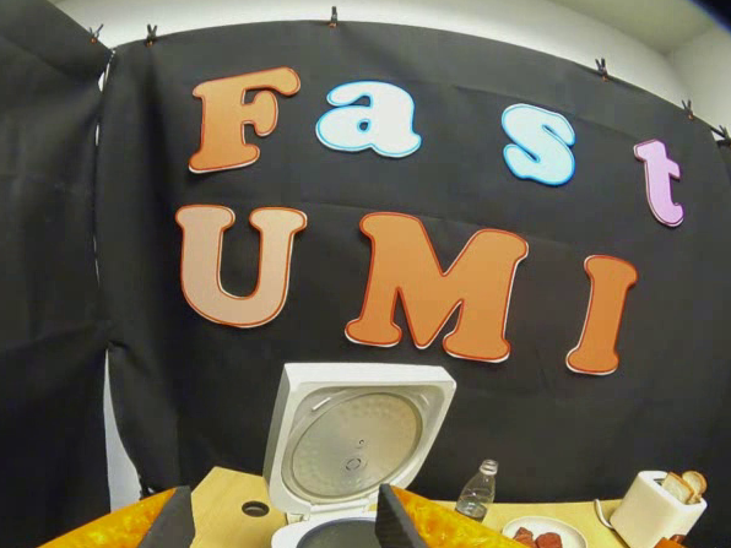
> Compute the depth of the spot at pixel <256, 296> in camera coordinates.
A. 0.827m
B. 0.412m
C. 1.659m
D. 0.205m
A
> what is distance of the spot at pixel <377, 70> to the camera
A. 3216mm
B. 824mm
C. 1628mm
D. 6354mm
B
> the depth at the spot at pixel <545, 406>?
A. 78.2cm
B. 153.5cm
A
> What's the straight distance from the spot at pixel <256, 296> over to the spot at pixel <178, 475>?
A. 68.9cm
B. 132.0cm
A
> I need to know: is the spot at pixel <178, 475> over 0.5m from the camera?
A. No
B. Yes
B
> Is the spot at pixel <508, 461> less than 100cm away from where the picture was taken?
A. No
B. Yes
B
